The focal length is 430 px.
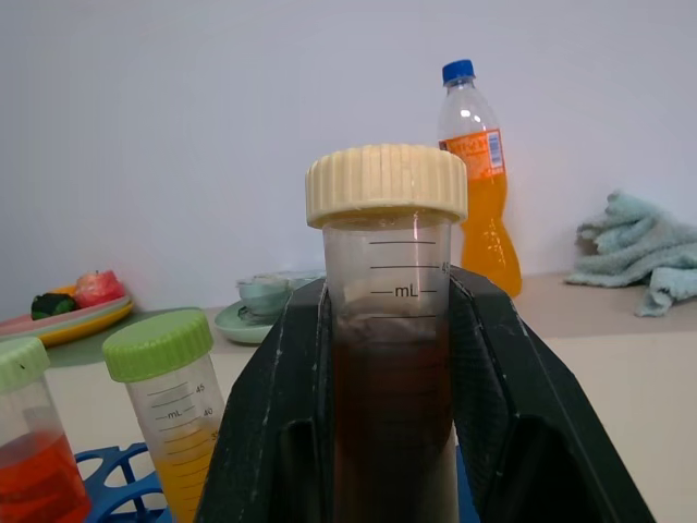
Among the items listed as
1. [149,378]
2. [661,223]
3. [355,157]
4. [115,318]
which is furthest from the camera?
[115,318]

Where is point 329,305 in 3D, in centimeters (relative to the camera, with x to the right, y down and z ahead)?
(-0.3, 0.9, 8.8)

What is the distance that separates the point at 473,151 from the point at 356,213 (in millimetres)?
375

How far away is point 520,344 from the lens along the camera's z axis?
0.222 feet

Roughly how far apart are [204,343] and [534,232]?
1.506 ft

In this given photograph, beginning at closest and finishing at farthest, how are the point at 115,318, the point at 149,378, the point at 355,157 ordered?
the point at 355,157 < the point at 149,378 < the point at 115,318

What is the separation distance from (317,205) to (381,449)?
49 mm

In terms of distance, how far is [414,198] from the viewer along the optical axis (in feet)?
0.254

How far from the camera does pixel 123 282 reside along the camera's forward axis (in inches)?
29.30

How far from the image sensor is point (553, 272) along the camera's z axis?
510 mm

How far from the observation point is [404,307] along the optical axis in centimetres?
8.1

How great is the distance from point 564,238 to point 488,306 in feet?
1.581

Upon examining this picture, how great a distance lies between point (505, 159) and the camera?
50.0cm

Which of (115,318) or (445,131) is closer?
(445,131)

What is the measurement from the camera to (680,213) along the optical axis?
0.458 meters

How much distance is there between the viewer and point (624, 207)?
1.453 ft

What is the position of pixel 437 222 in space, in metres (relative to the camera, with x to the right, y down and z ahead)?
(0.018, -0.008, 0.084)

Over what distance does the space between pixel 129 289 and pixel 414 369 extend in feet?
2.512

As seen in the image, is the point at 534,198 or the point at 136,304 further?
the point at 136,304

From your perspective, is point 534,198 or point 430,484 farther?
point 534,198

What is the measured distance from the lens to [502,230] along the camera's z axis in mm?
448

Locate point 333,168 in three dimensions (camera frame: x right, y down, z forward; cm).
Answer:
(-0.2, -1.8, 8.1)
